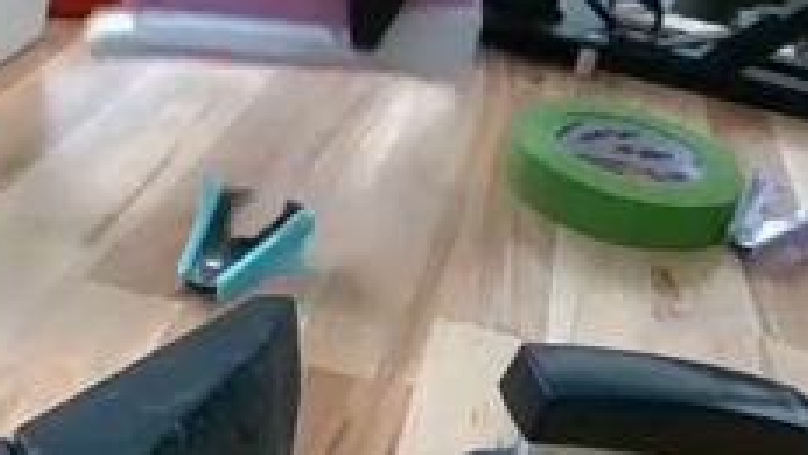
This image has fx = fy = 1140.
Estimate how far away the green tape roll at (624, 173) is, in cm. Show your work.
Physical size ≈ 11.3 cm
Edge pixels: (512, 138), (731, 211)
Apparent size = √((731 - 512)² + (211 - 138)²) = 231 px
Distance from the camera = focal length · physical size / apparent size = 1140 · 11.3 / 231 = 55.8 cm
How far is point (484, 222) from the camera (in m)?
0.525
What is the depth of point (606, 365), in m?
0.337
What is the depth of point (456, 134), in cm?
60.9
